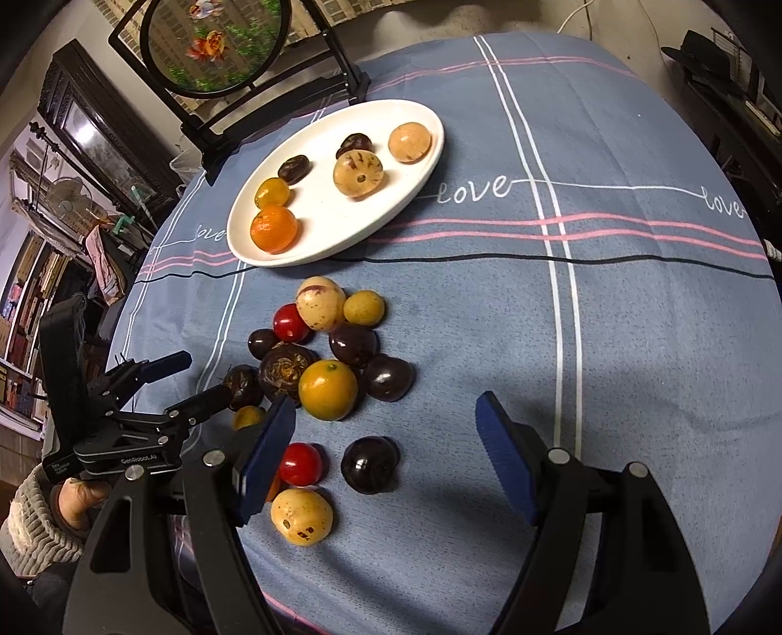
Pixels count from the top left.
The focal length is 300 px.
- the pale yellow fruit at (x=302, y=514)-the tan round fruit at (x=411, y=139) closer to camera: pale yellow fruit
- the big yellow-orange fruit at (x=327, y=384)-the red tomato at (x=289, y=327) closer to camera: big yellow-orange fruit
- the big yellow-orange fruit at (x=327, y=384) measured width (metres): 0.037
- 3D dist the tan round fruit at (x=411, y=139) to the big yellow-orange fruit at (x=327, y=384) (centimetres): 22.6
